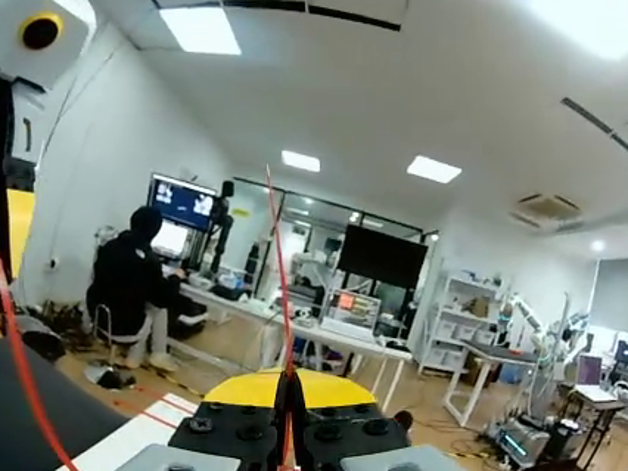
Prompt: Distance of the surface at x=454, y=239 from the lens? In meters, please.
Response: Roughly 4.644 meters from the viewpoint.

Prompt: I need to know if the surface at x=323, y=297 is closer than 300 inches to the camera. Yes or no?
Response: Yes.

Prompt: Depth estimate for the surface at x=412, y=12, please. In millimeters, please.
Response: The surface at x=412, y=12 sits about 1407 millimeters away.

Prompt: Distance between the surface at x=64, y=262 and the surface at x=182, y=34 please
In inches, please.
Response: Looks like 89.8 inches.

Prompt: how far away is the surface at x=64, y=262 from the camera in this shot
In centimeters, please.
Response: Estimated at 217.0 centimeters.

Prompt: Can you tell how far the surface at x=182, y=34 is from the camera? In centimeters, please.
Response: Looks like 202.2 centimeters.

